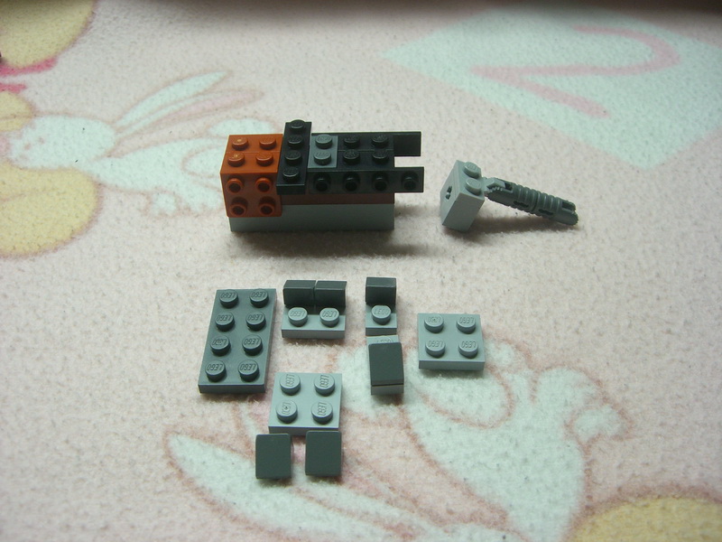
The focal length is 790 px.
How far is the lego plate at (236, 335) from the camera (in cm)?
20.2
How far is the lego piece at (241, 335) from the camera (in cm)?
20.2
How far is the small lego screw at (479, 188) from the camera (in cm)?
23.6
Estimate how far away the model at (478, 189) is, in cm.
23.6
